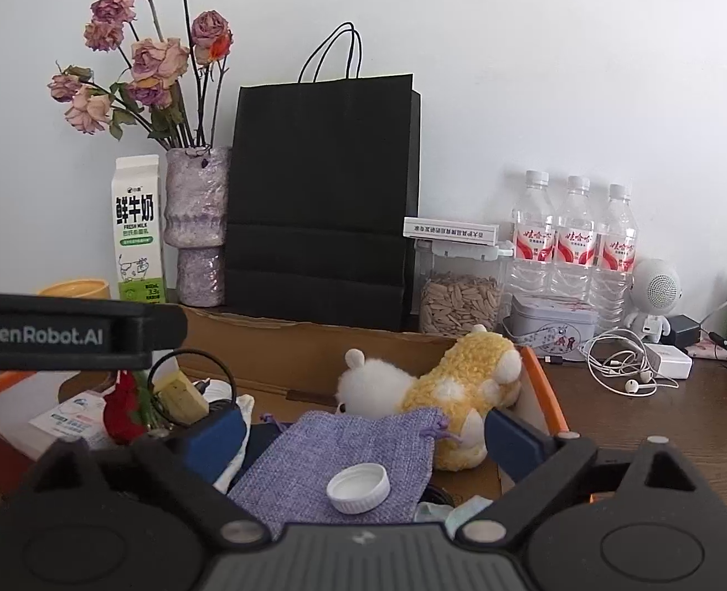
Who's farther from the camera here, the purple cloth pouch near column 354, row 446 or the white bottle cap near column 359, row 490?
purple cloth pouch

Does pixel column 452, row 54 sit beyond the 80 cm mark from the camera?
No.

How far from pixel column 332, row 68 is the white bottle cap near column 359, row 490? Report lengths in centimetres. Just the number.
58.2

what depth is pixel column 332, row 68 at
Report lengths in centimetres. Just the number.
55.8

